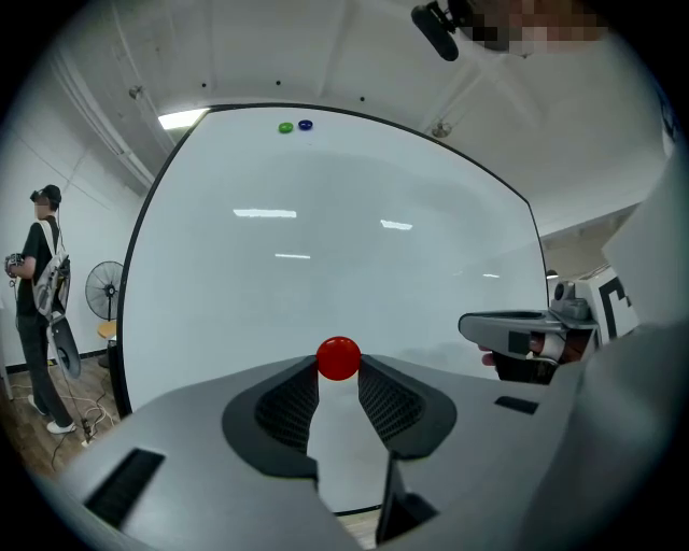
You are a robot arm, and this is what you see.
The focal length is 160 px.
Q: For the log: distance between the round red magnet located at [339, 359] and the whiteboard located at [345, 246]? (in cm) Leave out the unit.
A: 15.3
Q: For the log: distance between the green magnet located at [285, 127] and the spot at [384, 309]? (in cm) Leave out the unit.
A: 37.8
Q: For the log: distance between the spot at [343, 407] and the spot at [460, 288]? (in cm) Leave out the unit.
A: 26.9
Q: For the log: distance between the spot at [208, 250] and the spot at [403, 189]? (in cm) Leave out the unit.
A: 33.2
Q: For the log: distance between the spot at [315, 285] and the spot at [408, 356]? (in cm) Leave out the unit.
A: 16.9
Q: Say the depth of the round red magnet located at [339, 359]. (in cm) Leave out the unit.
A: 11.1
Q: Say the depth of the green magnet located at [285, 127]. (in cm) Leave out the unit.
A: 24.2
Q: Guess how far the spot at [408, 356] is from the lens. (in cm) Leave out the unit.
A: 21.4
